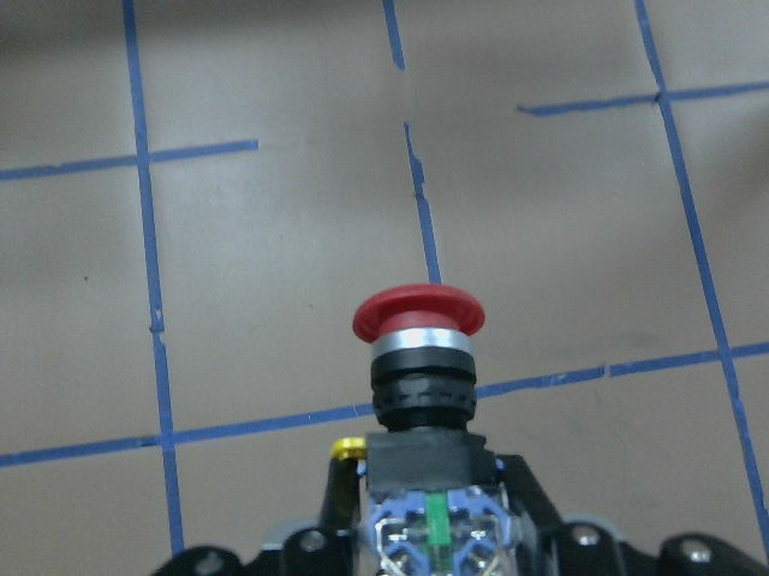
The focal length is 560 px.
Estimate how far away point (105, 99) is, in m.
0.50
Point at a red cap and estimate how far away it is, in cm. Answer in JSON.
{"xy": [412, 305], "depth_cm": 15.2}
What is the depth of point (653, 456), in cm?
46.3
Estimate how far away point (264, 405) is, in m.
0.46
